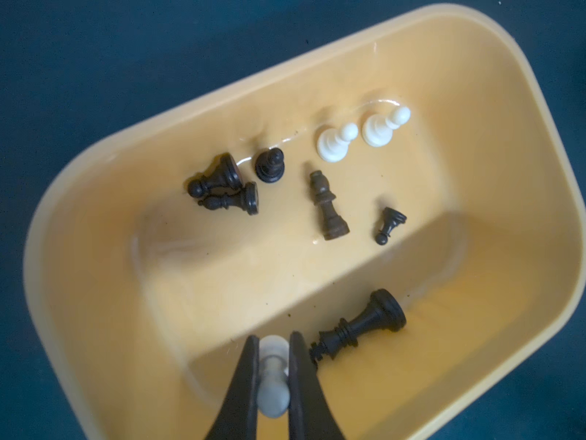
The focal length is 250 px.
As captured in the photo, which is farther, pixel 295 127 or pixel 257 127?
pixel 295 127

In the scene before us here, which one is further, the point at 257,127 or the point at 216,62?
the point at 216,62

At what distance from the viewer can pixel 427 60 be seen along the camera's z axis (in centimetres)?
14.9

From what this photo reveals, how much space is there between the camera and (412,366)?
142 mm

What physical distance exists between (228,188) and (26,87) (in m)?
0.13

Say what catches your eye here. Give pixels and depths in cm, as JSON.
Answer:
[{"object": "white pawn", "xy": [273, 380], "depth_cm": 7.8}]

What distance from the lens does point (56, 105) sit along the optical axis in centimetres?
13.1

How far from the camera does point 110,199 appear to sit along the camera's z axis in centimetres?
10.6

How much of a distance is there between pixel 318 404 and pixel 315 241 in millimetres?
108

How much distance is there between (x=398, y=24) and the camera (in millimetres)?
116

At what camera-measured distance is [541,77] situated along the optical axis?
0.733ft

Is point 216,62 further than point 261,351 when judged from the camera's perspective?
Yes

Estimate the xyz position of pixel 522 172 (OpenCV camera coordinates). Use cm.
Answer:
(12.6, -2.5, 14.7)

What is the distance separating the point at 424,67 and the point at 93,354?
217mm

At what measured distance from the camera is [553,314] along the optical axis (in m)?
0.14

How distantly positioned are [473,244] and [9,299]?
0.29 meters

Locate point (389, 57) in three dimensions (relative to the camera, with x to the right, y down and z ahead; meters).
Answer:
(0.051, -0.082, 0.137)

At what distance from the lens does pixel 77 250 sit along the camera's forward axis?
0.307ft
